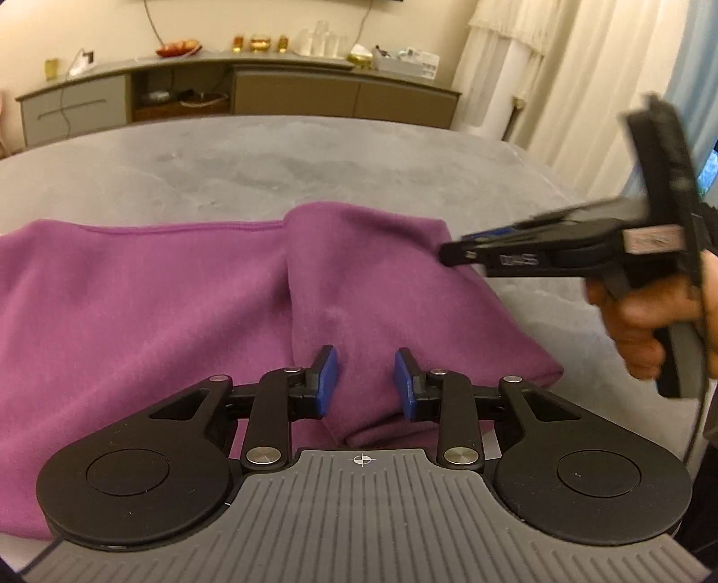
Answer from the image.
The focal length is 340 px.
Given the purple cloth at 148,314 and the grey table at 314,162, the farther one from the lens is the grey table.
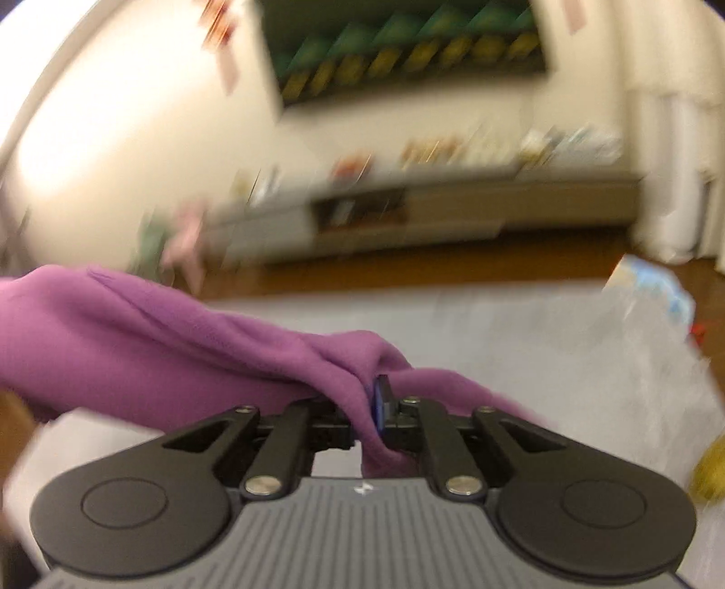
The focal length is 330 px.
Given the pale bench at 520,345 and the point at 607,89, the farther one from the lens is the point at 607,89.
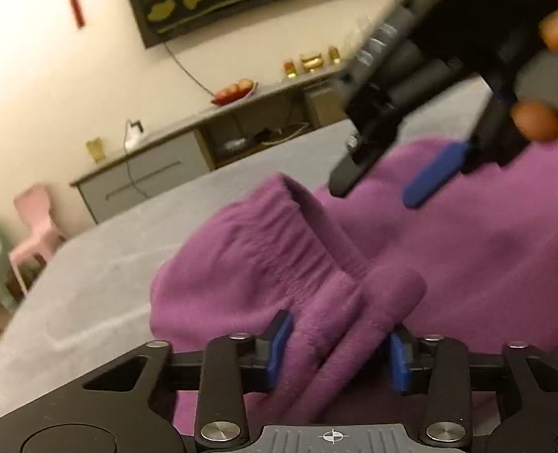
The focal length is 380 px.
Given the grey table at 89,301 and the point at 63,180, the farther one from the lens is the point at 63,180.
